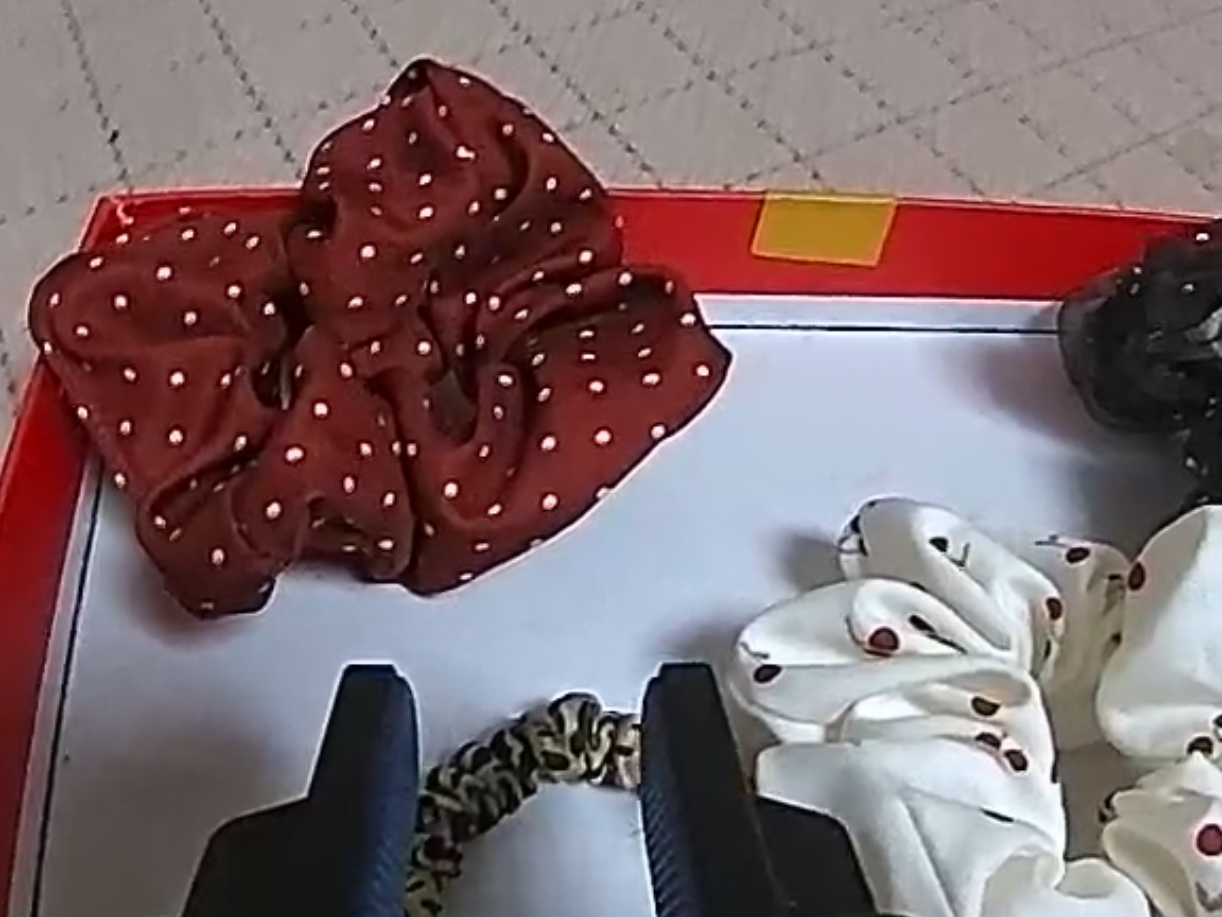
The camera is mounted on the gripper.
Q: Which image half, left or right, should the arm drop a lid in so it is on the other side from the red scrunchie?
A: right
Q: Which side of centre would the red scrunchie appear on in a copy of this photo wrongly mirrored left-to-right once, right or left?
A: right
